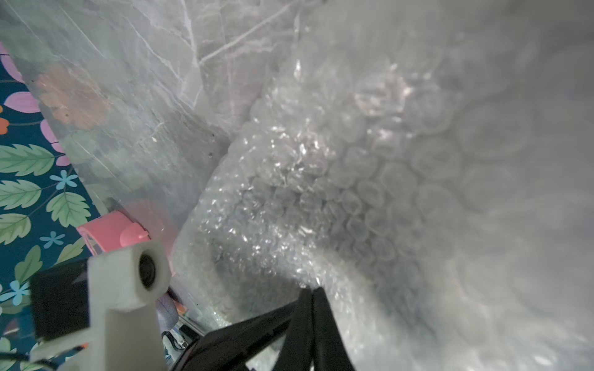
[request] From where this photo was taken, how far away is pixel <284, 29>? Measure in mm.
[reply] About 84mm.
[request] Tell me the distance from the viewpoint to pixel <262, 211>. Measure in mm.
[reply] About 125mm.
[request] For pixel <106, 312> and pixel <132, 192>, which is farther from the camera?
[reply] Pixel <132, 192>.
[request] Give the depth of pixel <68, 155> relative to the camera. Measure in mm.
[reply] About 351mm.
